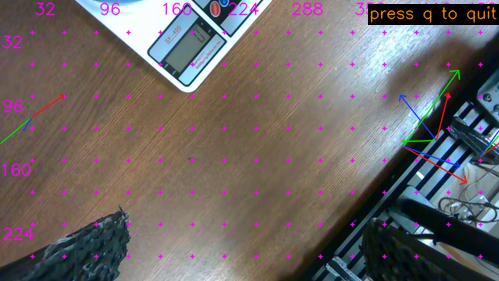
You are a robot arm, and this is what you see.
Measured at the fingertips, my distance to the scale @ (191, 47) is 23 cm.
